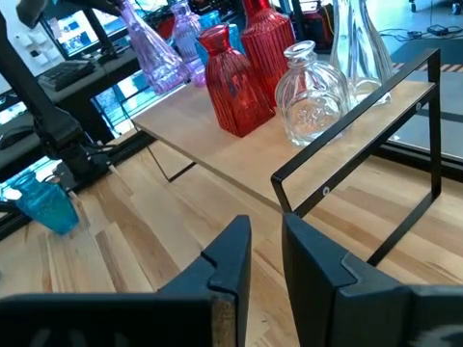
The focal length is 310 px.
end effector lateral offset to the red vase at pixel (243, 107):
0.1 inches to the left
gripper advance to level with the red vase at pixel (243, 107):
9.7 inches
